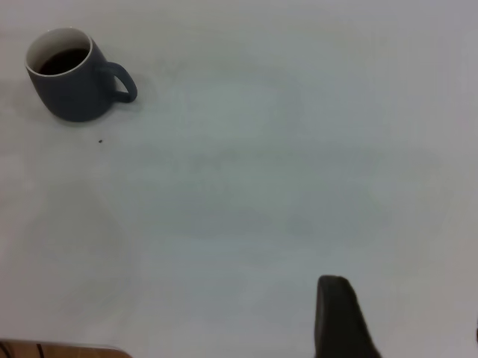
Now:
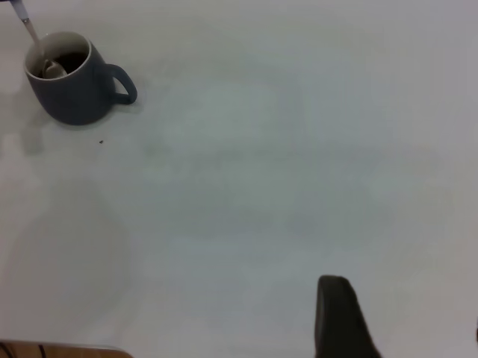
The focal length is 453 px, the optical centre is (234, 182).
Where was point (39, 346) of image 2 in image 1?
[37, 345]
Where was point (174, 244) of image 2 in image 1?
[173, 242]
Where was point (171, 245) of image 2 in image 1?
[170, 243]
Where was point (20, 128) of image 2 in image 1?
[19, 125]
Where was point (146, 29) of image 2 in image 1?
[146, 27]
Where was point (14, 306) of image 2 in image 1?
[12, 303]
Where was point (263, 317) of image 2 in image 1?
[262, 317]
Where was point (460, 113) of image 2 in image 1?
[460, 115]
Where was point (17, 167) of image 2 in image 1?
[16, 164]
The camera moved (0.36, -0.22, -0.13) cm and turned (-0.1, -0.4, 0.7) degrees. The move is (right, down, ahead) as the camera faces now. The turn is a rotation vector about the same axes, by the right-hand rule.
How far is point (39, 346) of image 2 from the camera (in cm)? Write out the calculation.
Match in image 1: (37, 345)
Lens distortion: small
Corrected for the turn = (37, 345) rotated by (0.1, 0.4, -0.7) degrees = (43, 346)
Shift in x = 43 - 39 = 4 px, too small to triangulate
Depth by eye ≈ 45.5 cm
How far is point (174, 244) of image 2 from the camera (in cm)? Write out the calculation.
Match in image 1: (173, 242)
Lens distortion: small
Corrected for the turn = (173, 242) rotated by (0.1, 0.4, -0.7) degrees = (177, 242)
Shift in x = 177 - 174 = 3 px, too small to triangulate
Depth by eye ≈ 50.8 cm
